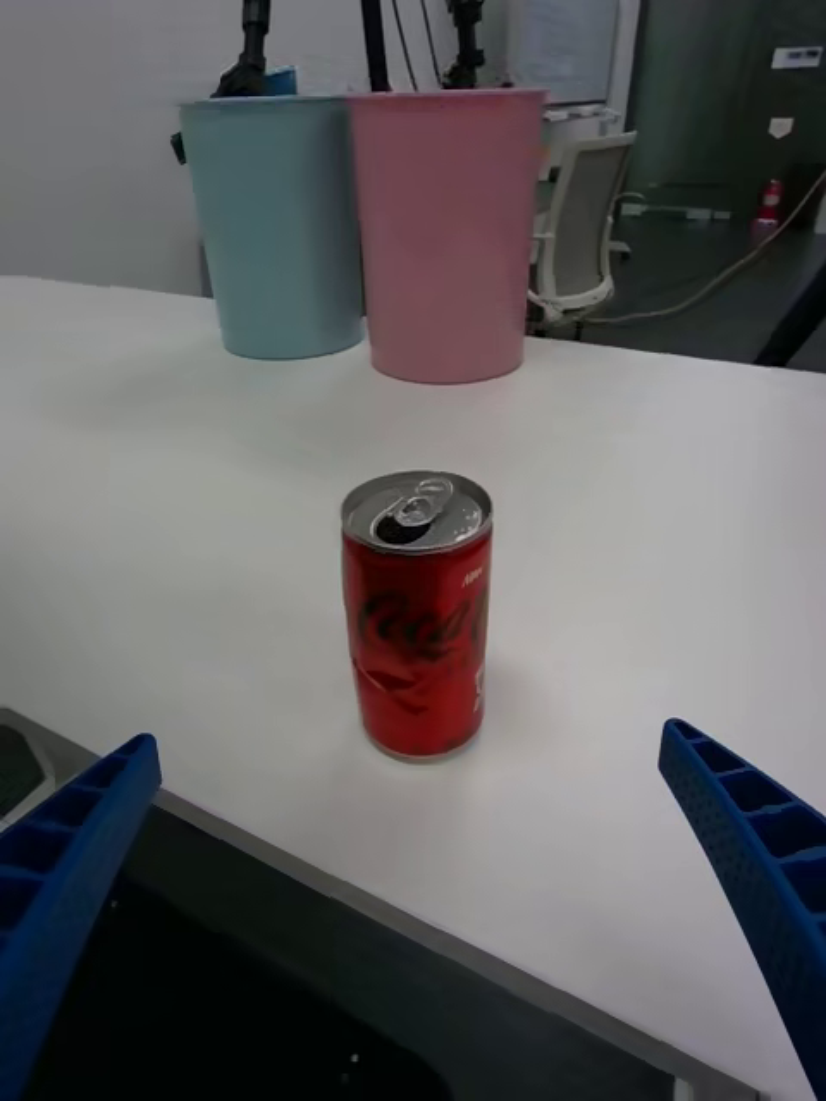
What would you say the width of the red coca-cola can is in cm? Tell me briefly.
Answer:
5.0cm wide.
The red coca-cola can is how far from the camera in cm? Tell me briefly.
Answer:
I'd say 22.4cm.
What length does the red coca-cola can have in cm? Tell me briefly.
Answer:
Maybe 11.2cm.
